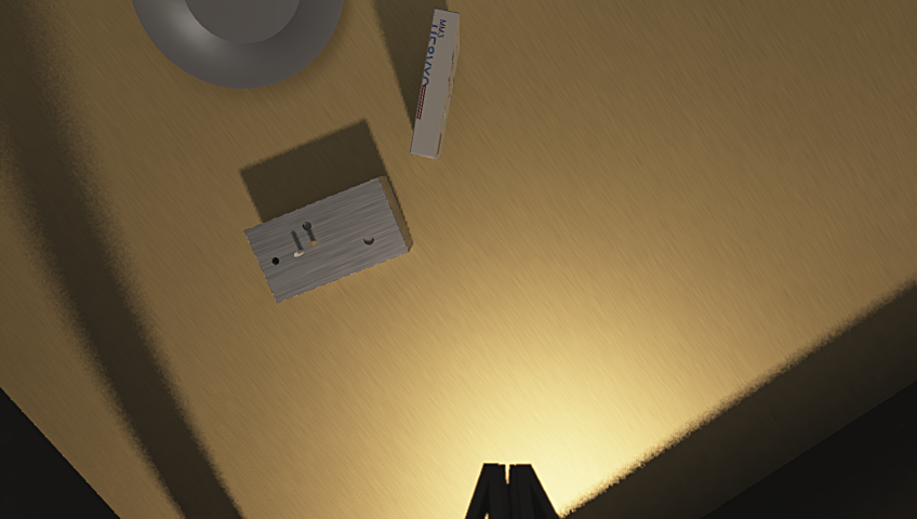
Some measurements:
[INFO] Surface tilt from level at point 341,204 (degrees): 0
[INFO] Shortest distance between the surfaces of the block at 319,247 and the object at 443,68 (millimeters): 39
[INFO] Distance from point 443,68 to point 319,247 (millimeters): 199
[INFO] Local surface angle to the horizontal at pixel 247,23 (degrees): 0
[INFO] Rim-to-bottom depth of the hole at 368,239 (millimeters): 4
